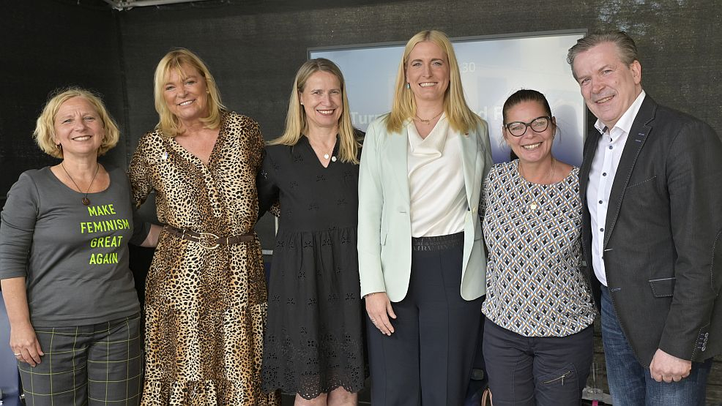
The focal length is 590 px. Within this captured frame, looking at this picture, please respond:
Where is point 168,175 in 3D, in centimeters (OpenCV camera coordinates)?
(-82, -12, 251)

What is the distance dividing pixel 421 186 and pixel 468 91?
225 cm

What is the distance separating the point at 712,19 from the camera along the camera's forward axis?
13.9 ft

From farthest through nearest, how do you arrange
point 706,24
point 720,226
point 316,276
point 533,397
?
1. point 706,24
2. point 316,276
3. point 533,397
4. point 720,226

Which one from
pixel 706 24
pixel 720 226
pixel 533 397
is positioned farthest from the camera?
pixel 706 24

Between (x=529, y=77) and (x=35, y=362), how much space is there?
11.3 ft

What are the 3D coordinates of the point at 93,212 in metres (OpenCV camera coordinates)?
(-1.05, 0.04, 2.31)

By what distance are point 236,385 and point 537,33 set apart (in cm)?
303

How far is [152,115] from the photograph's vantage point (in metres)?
5.72

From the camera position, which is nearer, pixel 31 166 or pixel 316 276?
pixel 316 276

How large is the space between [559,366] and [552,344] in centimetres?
8

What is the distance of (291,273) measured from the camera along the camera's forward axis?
2438mm

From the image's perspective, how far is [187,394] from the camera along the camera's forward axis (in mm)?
2566

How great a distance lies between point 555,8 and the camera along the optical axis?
177 inches

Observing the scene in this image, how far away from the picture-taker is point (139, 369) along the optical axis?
247 centimetres

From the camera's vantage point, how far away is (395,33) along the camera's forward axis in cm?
491

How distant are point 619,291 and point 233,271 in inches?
59.9

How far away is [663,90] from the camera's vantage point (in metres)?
4.42

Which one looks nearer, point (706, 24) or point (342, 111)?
point (342, 111)

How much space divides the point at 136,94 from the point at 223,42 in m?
1.06

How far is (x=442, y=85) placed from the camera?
2324 mm

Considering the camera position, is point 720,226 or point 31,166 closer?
point 720,226

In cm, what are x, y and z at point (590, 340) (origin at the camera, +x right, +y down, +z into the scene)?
(79, 47, 203)
